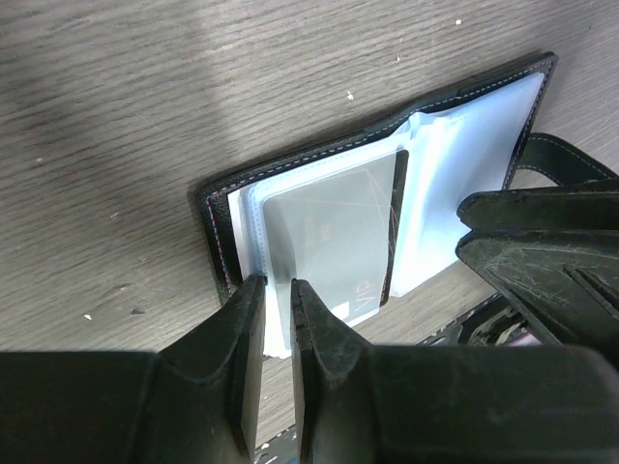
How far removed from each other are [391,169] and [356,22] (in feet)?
0.178

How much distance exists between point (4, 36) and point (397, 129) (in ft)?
0.368

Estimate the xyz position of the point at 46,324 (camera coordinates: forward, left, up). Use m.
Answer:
(0.113, 0.075, -0.026)

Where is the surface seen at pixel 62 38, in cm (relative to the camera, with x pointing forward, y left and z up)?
(7.7, 4.8, 3.8)

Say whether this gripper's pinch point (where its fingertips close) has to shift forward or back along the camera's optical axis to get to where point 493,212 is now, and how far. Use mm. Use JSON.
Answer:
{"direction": "forward", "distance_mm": 34}

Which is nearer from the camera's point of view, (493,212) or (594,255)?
(594,255)

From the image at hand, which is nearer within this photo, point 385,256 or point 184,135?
point 184,135

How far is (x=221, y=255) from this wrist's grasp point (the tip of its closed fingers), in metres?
0.025

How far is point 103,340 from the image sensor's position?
0.130 m

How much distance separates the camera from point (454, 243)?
214 mm

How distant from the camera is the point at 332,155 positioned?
135 millimetres

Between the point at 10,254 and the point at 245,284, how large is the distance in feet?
0.210

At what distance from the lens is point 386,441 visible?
0.103 ft

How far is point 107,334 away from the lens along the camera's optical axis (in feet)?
0.424

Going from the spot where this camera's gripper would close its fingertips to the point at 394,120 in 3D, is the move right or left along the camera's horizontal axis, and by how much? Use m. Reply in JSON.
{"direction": "right", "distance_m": 0.041}

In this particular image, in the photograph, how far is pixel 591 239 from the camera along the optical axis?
0.147 m

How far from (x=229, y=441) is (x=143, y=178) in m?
0.069

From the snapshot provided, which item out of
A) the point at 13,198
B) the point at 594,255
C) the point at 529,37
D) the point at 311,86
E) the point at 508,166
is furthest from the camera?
the point at 508,166

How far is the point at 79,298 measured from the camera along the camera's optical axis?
0.115m

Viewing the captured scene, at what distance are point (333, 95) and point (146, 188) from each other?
0.060m

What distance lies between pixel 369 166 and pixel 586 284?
0.087 metres

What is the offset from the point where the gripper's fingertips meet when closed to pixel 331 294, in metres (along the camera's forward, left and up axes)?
(0.030, -0.021, -0.008)

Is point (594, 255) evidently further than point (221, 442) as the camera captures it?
Yes

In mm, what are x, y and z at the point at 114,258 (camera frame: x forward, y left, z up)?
(114, 55, -7)

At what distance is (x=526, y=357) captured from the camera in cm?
3.5

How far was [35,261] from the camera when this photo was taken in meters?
0.101

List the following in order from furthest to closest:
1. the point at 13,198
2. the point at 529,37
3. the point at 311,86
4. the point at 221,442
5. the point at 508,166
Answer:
the point at 508,166, the point at 529,37, the point at 311,86, the point at 13,198, the point at 221,442
